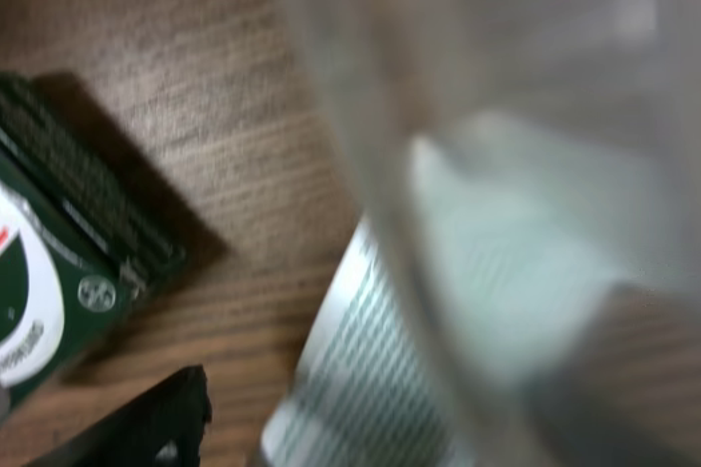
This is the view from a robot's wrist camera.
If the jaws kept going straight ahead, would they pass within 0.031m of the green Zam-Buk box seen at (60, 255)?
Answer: No
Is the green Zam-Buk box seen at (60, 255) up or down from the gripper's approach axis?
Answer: Up
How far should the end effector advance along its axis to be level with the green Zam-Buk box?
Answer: 0.007m
